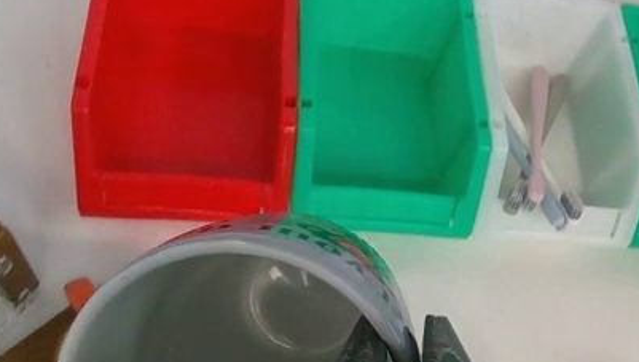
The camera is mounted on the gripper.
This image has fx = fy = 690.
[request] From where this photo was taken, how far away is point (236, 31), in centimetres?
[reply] 52.8cm.
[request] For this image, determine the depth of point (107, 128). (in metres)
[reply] 0.439m.
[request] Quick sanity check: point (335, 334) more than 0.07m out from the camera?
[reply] Yes.
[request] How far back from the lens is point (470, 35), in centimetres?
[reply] 46.9cm.
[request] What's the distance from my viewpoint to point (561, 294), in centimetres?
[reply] 47.2cm.
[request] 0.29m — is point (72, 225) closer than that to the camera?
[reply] No.
